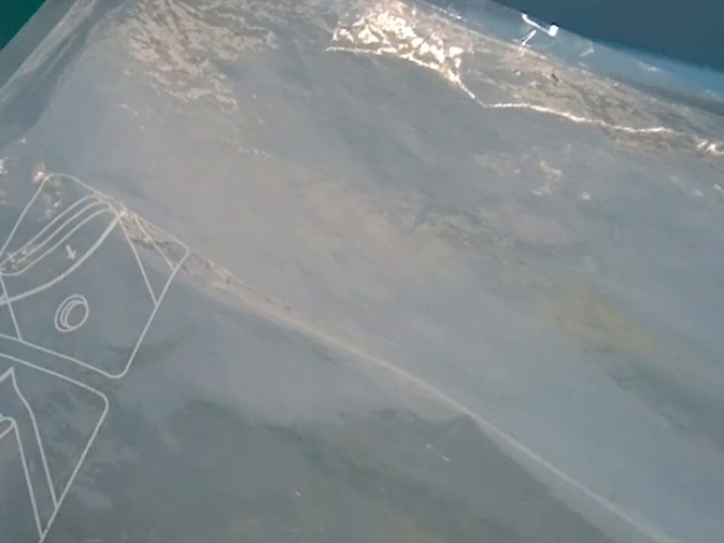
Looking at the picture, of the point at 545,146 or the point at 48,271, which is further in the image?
the point at 545,146

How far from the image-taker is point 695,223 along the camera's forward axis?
315mm

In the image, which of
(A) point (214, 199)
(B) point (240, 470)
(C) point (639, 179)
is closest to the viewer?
(B) point (240, 470)

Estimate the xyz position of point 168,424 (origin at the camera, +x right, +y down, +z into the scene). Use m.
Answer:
(-0.051, 0.038, 0.184)

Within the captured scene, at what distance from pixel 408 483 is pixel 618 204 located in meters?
0.149

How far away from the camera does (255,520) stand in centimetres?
17.8

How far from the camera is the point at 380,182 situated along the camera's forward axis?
270 mm

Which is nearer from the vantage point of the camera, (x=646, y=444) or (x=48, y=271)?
(x=48, y=271)

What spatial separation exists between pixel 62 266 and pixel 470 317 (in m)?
0.127

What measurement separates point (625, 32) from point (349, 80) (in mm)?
145

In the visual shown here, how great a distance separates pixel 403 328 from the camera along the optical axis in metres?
0.233

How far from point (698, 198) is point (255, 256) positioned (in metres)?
0.179

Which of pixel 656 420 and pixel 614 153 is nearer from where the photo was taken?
pixel 656 420

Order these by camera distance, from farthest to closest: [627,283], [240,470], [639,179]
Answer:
[639,179] → [627,283] → [240,470]

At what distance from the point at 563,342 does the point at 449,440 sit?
0.187 ft

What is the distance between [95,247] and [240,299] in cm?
4.6

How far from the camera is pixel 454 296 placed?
249mm

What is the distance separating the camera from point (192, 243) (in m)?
0.222

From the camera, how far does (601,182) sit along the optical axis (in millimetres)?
313

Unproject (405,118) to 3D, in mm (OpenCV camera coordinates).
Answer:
(12, -52, 295)

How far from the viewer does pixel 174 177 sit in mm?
237

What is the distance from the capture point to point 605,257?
0.938 ft

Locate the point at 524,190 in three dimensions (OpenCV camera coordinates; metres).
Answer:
(0.052, -0.025, 0.294)
